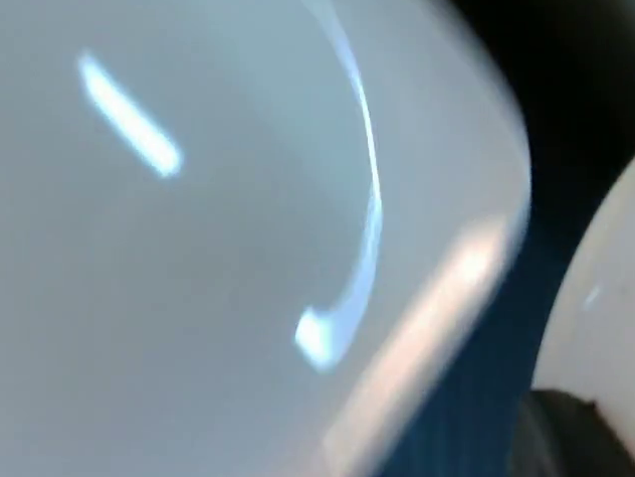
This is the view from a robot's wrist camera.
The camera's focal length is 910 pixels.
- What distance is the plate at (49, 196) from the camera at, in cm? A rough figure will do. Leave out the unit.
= 31
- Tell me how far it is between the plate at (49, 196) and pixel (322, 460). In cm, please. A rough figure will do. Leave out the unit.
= 14
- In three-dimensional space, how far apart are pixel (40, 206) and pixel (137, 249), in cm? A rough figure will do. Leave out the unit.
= 4
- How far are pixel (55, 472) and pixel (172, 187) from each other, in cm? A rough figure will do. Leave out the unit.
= 11
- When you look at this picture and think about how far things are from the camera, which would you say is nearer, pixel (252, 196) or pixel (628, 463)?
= pixel (628, 463)
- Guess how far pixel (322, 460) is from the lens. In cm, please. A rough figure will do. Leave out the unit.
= 34
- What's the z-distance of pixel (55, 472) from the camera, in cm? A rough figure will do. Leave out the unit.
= 31
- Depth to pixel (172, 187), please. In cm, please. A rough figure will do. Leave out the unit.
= 32
